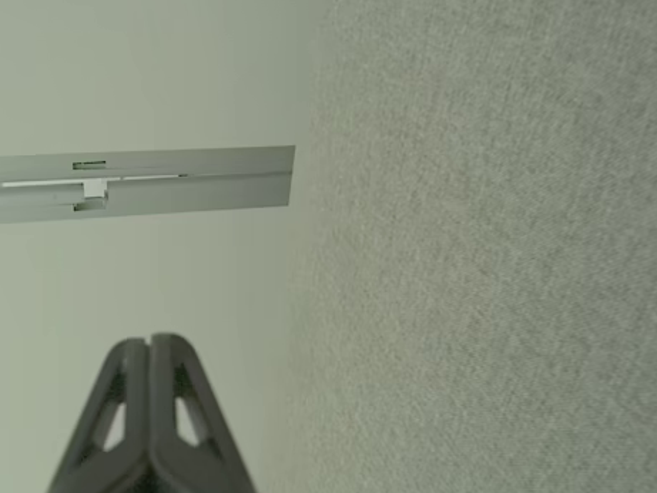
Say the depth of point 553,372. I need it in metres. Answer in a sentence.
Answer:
Relative to the camera, point 553,372 sits at a depth of 0.220 m.
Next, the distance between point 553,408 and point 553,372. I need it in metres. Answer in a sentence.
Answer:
The actual distance between point 553,408 and point 553,372 is close to 0.010 m.
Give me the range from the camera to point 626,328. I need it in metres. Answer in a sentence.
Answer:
In camera coordinates, point 626,328 has a depth of 0.196 m.
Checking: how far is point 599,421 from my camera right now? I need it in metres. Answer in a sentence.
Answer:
From where the picture was taken, point 599,421 is about 0.204 m away.
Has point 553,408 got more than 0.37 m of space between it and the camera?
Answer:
no
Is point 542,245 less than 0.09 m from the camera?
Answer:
no
